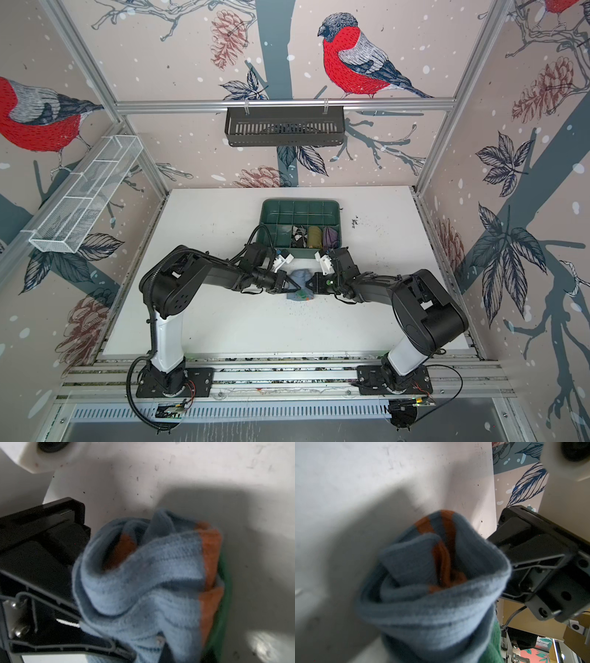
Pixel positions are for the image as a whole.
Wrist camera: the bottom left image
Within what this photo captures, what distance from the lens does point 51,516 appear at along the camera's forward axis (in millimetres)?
145

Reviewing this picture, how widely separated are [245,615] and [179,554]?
44 millimetres

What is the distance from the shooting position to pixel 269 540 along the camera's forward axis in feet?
0.253

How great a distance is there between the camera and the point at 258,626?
87 millimetres

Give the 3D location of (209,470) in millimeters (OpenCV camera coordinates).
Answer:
(30, -37, 93)

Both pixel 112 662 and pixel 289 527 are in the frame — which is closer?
pixel 289 527

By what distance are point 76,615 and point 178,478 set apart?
83 millimetres

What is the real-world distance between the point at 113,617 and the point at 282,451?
0.092m

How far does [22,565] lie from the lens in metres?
0.114

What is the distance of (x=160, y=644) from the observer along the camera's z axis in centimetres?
8.7

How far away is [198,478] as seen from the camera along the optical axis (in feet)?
0.324

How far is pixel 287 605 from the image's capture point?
76mm

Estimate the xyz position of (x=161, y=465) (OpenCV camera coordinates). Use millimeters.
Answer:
(8, -48, 119)

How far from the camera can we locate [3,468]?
10.9cm

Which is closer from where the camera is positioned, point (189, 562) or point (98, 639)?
point (189, 562)

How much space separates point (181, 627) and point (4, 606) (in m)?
0.093

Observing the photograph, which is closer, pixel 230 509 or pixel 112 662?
pixel 230 509
